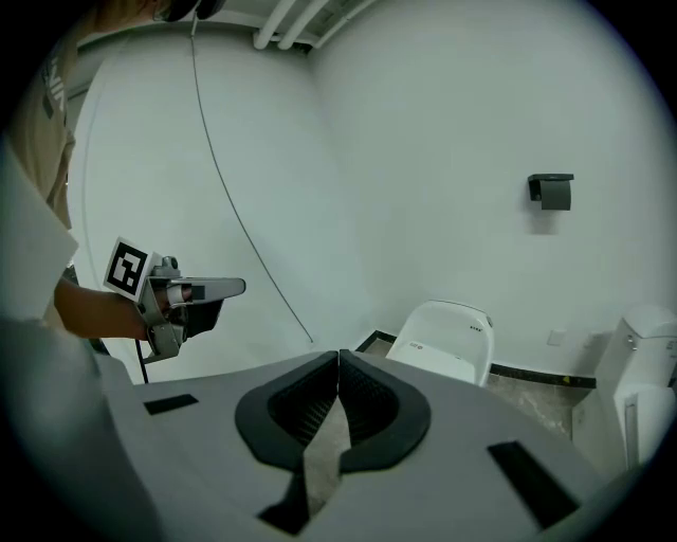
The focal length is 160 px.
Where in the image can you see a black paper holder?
(551, 191)

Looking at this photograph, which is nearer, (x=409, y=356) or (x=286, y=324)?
(x=409, y=356)

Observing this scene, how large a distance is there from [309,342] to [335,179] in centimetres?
110.6

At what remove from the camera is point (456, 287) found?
761 millimetres

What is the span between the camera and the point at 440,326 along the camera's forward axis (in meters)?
0.595

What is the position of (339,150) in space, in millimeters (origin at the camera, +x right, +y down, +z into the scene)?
(-4, -882, 1004)

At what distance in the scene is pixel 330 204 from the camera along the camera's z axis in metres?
1.015

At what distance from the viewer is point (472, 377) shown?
39.4 centimetres

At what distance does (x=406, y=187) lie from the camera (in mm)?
782

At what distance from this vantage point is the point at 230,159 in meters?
0.579

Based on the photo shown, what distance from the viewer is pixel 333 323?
1.049 meters

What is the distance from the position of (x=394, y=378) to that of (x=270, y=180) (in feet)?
3.060

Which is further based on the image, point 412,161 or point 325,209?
point 325,209

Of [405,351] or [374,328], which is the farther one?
[374,328]

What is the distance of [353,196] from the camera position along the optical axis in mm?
1070

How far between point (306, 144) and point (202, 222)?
780 millimetres

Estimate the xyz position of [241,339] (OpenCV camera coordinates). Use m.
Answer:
(-0.466, 0.324, 0.656)

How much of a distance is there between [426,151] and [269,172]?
81.5cm
